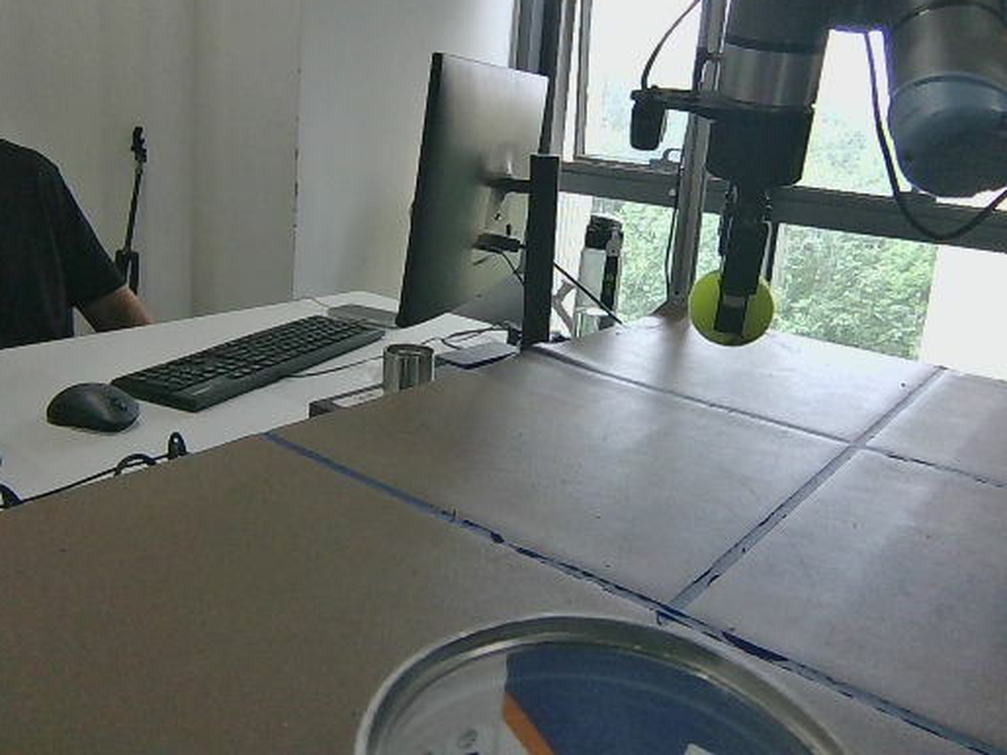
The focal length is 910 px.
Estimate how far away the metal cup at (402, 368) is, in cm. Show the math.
Actual size ~ 5.4 cm
Edges: (384, 368), (433, 368)
Size in the image = 433 - 384 = 49 px
Depth = focal length * actual size / size in the image = 910 * 5.4 / 49 = 100.3 cm
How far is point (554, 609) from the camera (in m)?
0.557
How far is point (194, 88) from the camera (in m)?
2.581
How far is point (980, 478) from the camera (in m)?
0.829
